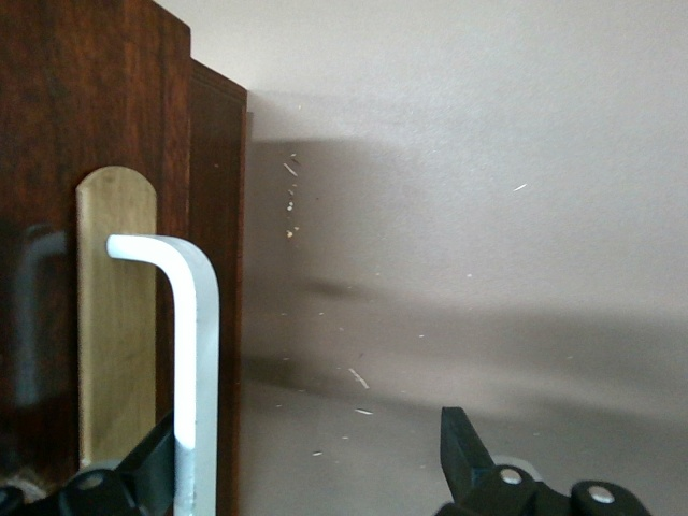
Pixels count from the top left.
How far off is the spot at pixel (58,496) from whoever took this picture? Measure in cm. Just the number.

10.5

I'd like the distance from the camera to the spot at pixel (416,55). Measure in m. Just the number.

0.241

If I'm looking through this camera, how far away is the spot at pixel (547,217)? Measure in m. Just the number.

0.225

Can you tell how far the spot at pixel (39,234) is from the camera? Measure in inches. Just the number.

4.9

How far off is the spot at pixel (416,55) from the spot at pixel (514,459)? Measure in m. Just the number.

0.243

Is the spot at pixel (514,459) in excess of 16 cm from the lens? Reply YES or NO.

YES

